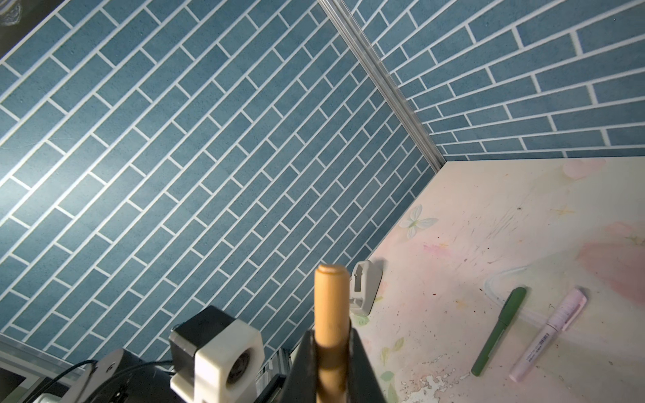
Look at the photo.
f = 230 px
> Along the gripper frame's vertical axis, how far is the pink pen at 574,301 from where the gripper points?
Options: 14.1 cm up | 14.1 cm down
14.1 cm down
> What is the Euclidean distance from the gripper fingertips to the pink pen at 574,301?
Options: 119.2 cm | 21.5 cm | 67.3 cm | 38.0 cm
38.0 cm
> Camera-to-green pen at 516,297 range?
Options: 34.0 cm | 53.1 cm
34.0 cm
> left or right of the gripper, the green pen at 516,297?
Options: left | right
right
